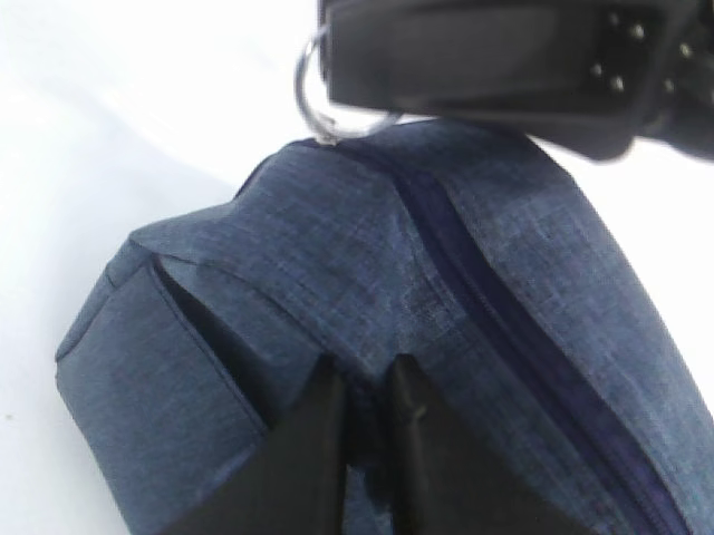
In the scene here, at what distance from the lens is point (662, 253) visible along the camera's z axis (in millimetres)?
441

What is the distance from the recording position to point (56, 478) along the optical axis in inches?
8.94

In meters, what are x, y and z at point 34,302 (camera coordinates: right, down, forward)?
(-0.143, 0.024, 0.246)

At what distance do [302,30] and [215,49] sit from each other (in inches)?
2.52

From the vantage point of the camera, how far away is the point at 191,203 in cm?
29.1

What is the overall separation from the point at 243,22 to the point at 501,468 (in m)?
0.332

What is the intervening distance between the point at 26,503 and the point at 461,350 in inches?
7.92

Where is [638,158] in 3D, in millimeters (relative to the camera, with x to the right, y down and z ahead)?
(240, -78, 472)

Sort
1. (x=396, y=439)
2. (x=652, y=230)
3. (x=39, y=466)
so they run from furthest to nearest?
1. (x=652, y=230)
2. (x=39, y=466)
3. (x=396, y=439)

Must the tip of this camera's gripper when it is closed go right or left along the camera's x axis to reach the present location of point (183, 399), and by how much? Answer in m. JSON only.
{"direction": "left", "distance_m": 0.043}

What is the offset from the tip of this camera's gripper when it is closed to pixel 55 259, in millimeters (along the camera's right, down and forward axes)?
(-142, -31, 135)

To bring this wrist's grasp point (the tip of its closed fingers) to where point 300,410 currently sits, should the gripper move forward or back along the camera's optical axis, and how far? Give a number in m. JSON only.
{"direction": "back", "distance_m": 0.028}

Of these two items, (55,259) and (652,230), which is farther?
(652,230)

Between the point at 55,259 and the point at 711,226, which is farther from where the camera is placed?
the point at 711,226

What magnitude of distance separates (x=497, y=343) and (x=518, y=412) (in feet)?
0.048

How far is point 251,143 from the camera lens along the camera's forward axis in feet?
1.046

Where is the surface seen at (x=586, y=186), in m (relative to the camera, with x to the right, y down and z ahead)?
(0.179, -0.049, 0.432)

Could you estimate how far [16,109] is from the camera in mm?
271

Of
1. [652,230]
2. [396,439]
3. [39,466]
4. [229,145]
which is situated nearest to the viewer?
[396,439]

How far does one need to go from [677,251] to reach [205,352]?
44.1cm

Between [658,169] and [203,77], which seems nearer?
[203,77]

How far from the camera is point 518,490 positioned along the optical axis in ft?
0.234

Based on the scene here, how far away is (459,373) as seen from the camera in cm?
11.7

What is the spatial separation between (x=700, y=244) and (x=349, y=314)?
1.510ft

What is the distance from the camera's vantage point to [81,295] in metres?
0.254

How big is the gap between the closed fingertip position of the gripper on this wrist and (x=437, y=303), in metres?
0.028

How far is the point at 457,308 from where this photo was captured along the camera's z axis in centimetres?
12.3
